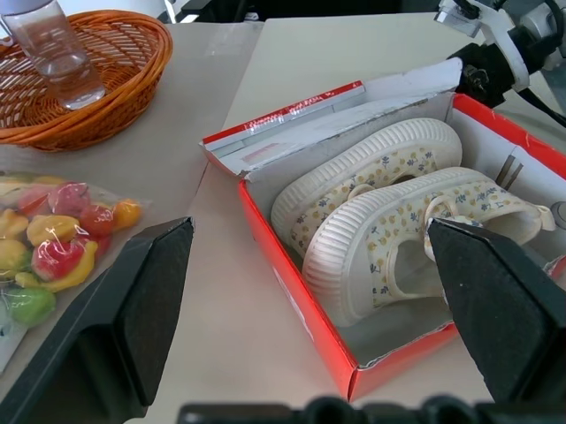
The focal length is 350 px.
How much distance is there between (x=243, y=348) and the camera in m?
0.239

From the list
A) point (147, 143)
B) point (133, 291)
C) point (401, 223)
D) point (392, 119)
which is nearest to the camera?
point (133, 291)

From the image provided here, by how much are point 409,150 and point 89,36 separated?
0.420 m

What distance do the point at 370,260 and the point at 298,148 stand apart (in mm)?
101

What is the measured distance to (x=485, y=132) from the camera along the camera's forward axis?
0.273 m

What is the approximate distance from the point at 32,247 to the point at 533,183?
0.377 metres

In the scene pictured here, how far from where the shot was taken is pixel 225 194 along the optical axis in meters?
0.334

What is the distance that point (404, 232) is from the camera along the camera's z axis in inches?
8.54

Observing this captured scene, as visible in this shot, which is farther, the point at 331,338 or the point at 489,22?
the point at 489,22

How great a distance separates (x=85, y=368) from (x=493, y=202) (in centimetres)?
23.9

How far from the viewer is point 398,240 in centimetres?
21.5

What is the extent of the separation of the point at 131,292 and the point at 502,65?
34.4 centimetres

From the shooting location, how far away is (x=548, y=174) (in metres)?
0.236

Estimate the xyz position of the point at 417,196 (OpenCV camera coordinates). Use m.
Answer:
(0.086, -0.011, 0.223)

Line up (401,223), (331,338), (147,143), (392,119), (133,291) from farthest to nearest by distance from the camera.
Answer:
(147,143)
(392,119)
(401,223)
(331,338)
(133,291)

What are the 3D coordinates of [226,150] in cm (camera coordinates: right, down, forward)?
(-4.8, -5.3, 29.8)

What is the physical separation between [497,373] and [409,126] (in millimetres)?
222

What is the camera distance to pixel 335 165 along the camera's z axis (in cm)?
25.8

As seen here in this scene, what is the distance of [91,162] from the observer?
0.387m

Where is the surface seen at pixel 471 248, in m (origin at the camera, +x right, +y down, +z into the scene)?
(0.045, 0.008, 0.082)

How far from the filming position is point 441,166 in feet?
0.880

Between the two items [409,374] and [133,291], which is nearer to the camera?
[133,291]

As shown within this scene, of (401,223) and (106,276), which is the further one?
(401,223)
